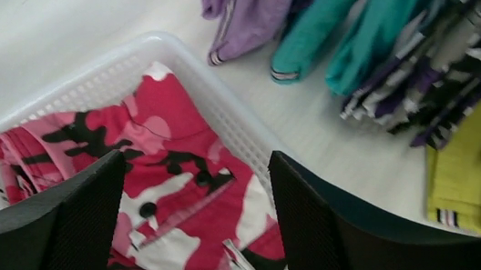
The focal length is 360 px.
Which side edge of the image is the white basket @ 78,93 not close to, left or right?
right
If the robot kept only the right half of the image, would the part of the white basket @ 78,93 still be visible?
no
